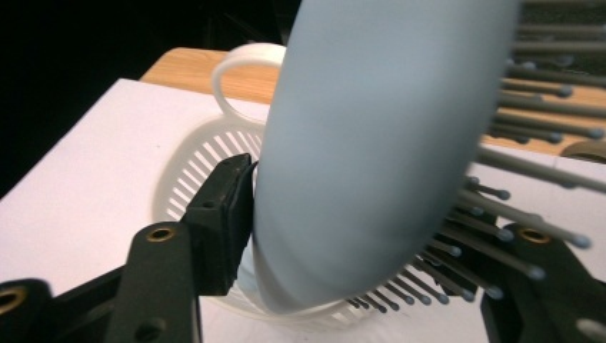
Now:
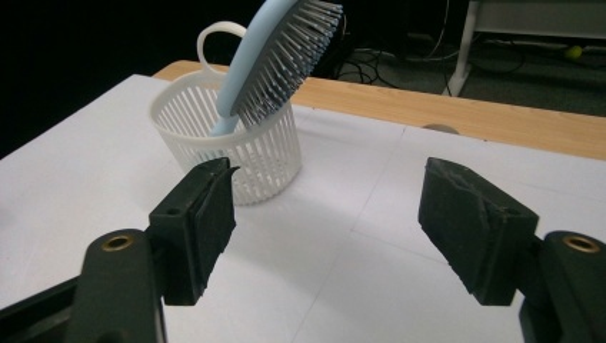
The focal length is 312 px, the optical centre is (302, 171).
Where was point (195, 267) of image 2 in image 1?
on the gripper
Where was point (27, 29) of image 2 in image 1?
out of view
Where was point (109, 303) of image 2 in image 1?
on the gripper
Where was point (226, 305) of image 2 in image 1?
out of view
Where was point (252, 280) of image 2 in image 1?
out of view
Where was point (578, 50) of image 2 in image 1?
out of view
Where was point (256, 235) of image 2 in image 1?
out of view
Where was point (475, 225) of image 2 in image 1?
on the gripper
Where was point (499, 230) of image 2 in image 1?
on the gripper
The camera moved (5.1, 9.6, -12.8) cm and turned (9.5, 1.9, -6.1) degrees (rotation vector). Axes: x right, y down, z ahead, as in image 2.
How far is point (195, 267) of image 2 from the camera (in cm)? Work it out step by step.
In image 1: it moves with the camera, so can't triangulate
Depth ≈ 7.4 cm
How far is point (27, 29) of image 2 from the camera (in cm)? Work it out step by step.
In image 1: out of view, so can't triangulate
Depth ≈ 92.2 cm
